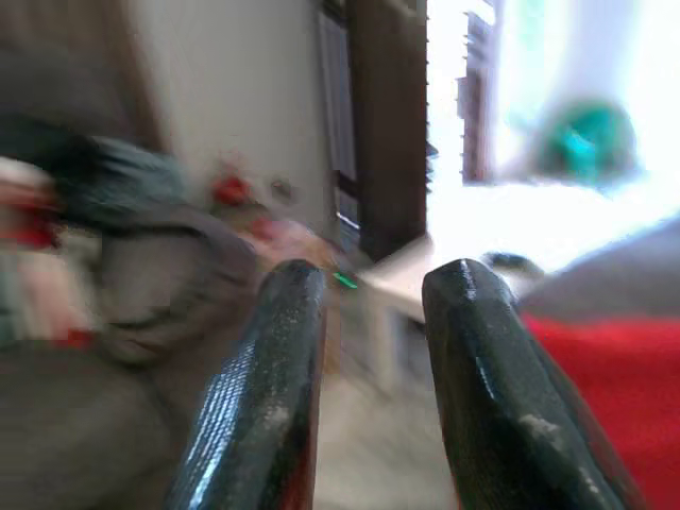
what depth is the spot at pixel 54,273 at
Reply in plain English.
0.712 metres or so.
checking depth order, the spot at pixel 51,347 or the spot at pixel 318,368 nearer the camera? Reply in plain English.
The spot at pixel 318,368.
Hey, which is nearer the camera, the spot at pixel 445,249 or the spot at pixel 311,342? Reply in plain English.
That's the spot at pixel 311,342.
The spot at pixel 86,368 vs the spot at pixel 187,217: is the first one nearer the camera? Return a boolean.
True
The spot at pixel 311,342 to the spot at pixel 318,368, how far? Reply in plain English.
Around 0.006 metres, point to point.
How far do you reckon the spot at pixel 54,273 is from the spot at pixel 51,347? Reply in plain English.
It comes to 0.125 metres.
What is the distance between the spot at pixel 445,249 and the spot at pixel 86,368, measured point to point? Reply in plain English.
0.858 metres or so.
